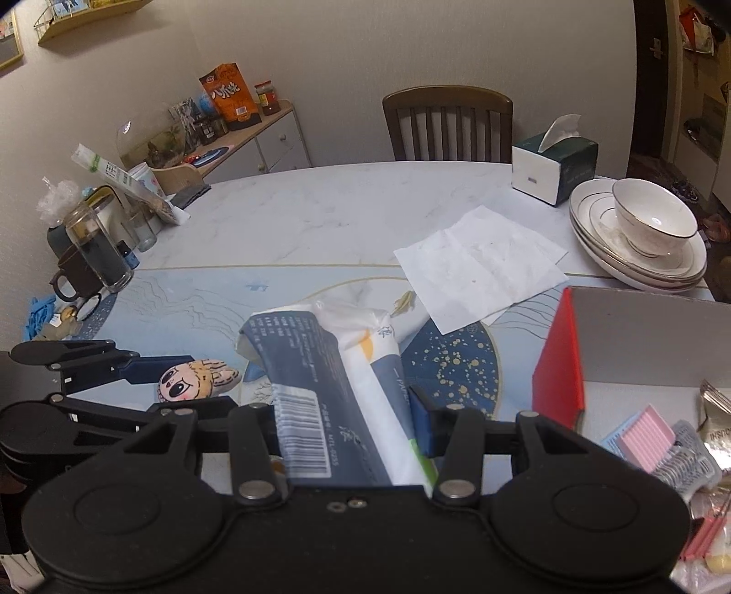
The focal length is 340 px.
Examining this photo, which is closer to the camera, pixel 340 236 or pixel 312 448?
pixel 312 448

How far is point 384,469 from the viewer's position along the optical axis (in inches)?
3.94

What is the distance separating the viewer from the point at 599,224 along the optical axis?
12.64 inches

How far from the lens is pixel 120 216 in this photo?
0.55 metres

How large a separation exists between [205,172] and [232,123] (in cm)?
40.1

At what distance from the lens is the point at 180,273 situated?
0.51 metres

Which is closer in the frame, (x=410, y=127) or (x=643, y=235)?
(x=643, y=235)

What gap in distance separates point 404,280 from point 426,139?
3.200 ft

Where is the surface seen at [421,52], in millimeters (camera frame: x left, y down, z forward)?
(-211, -869, 880)

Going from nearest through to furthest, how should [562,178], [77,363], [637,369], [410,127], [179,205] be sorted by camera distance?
[77,363]
[637,369]
[562,178]
[179,205]
[410,127]

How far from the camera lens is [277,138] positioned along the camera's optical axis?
1076 mm

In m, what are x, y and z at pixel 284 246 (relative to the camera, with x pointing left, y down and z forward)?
(0.107, -0.096, 0.482)

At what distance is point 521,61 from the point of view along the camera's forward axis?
79.8cm

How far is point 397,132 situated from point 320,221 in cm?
81.9

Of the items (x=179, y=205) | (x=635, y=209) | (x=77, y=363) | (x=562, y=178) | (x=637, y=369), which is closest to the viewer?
(x=77, y=363)

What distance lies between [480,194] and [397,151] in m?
0.82

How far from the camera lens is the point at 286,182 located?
64.2cm

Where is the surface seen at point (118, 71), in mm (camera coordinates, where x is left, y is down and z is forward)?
(781, -786, 682)

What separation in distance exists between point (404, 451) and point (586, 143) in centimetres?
54.6

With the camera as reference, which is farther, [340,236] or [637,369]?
[340,236]

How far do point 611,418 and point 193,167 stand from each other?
946mm

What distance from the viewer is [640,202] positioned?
28.3 cm

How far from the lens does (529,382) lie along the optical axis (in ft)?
0.87
